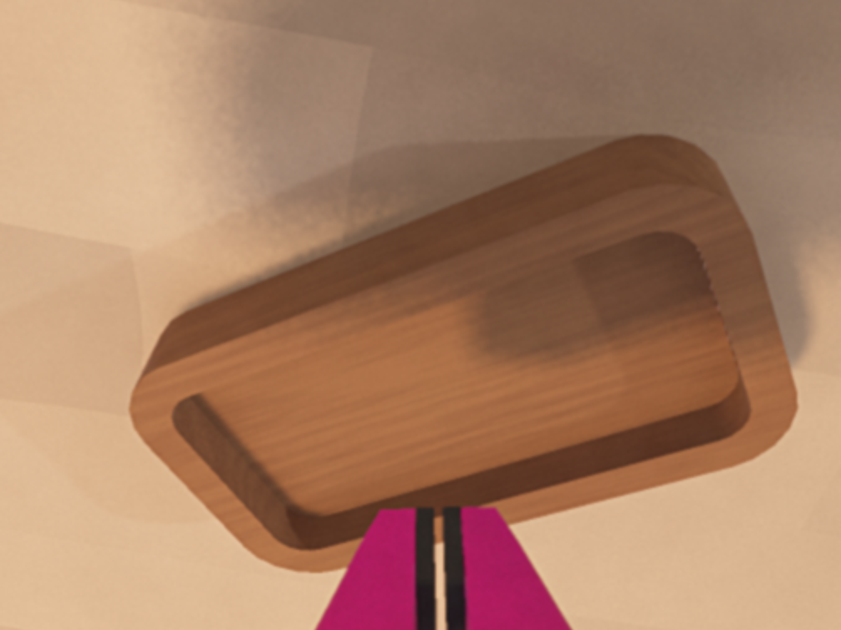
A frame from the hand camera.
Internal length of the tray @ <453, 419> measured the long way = 8.6 cm
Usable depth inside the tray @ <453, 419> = 0.8 cm
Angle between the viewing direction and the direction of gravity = 37°
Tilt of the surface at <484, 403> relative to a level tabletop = 0°
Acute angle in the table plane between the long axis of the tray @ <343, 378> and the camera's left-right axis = 26°
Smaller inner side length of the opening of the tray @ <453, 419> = 4.2 cm
